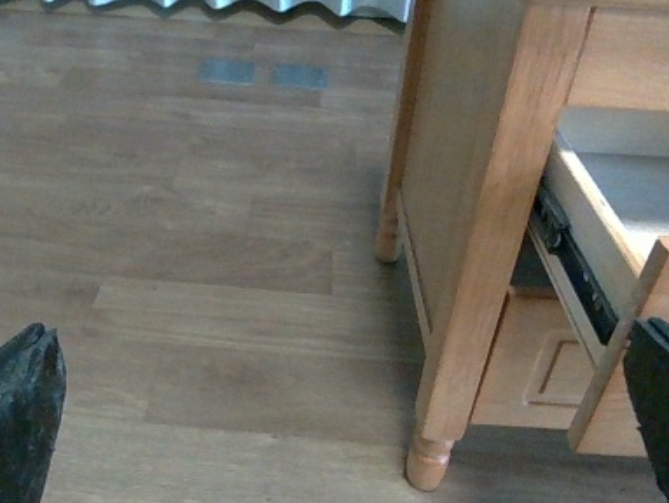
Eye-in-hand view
In this image, the depth of pixel (337, 502) is roughly 68.5 cm.
The distance between the lens and pixel (418, 7) is 76.4 cm.
The z-distance from the camera to pixel (243, 261) is 98.1 cm.
The distance between the lens and pixel (245, 454) is 71.8 cm.
Pixel (289, 344) appears at a camera distance of 85.4 cm.
The range from the camera to pixel (404, 348) is 86.7 cm.
